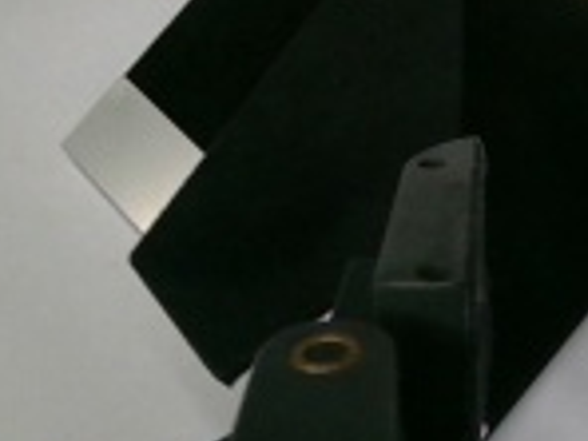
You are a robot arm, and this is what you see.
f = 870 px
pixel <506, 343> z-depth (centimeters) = 20.7
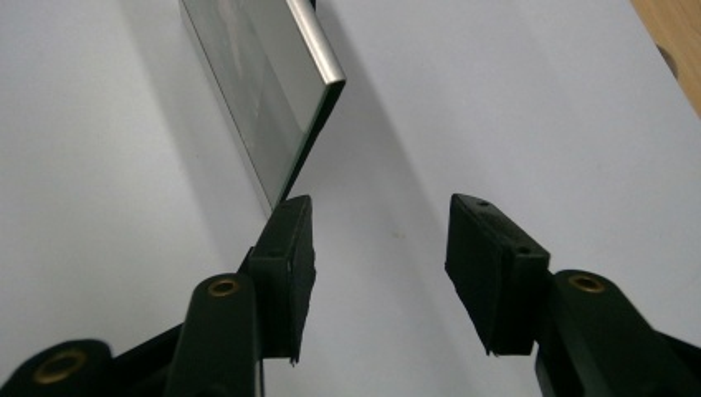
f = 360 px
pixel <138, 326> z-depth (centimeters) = 21.3
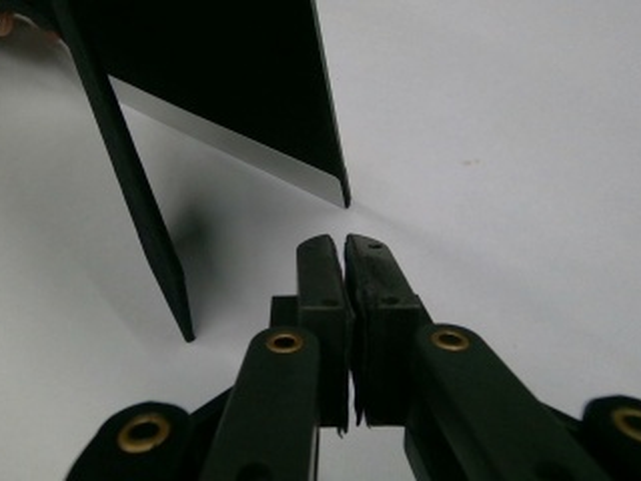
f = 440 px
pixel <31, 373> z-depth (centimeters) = 16.1
